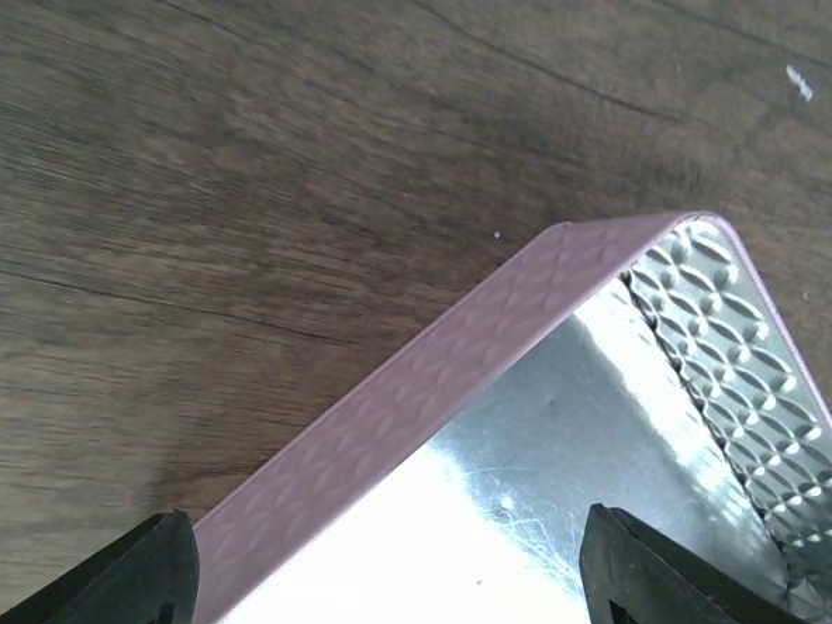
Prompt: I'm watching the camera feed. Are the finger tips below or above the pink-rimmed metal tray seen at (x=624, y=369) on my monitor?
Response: In the picture, the finger tips are below the pink-rimmed metal tray seen at (x=624, y=369).

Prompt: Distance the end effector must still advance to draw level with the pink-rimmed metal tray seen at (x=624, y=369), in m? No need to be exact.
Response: Along the tool axis, the pink-rimmed metal tray seen at (x=624, y=369) sits beyond the tool tip by 0.08 m.

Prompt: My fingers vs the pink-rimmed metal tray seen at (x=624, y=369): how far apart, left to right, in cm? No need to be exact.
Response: Laterally, the pink-rimmed metal tray seen at (x=624, y=369) lies away from the gripper tips by 7 cm to the right.

